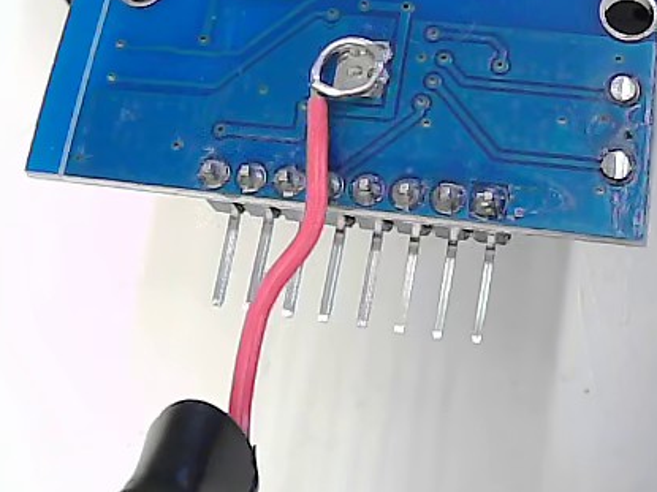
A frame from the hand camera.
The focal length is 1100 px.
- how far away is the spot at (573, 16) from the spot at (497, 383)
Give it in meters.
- 0.088 meters
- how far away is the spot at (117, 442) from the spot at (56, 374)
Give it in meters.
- 0.022 meters
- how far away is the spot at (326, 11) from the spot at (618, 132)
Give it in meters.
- 0.045 meters
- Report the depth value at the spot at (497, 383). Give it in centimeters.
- 21.2 centimeters
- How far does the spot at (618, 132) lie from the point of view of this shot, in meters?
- 0.140 meters
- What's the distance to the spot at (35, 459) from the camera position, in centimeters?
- 23.1 centimeters
